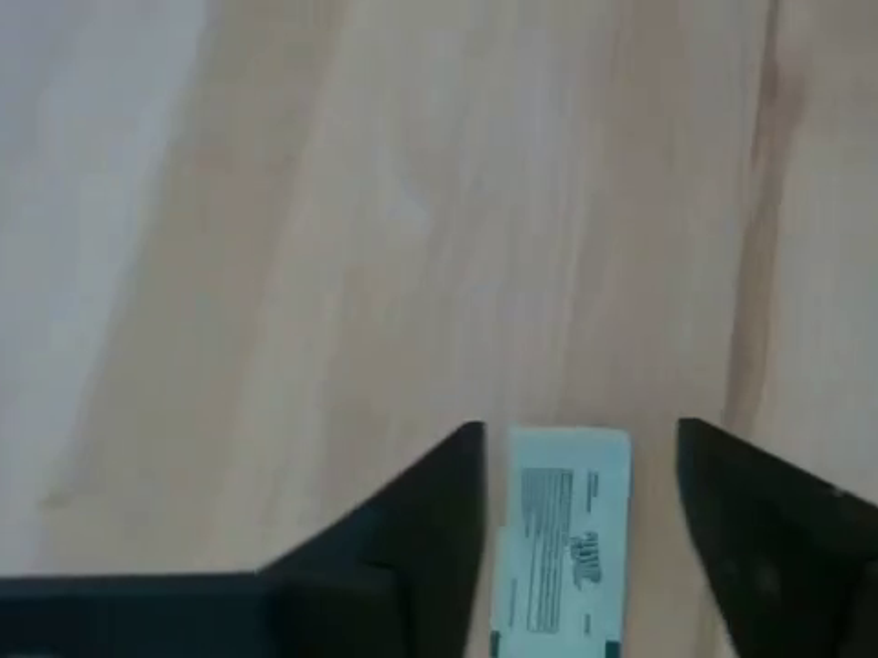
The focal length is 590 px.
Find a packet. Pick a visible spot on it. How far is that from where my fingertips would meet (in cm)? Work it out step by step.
Where the fingertips would meet: at (577, 439), depth ≈ 11.0 cm
Packet: at (569, 536), depth ≈ 16.4 cm
Forward = object depth − fingertip depth = 16.4 − 11.0 = 5.4 cm
Right of the fingertips ≈ 0.3 cm
Down from the fingertips ≈ 3.7 cm
Straight-line distance = √(forward² + right² + down²) = √(5.4² + 0.3² + 3.7²) = 6.6 cm
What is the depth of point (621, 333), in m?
0.18
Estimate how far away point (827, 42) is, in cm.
19.0
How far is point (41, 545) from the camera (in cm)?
17.6
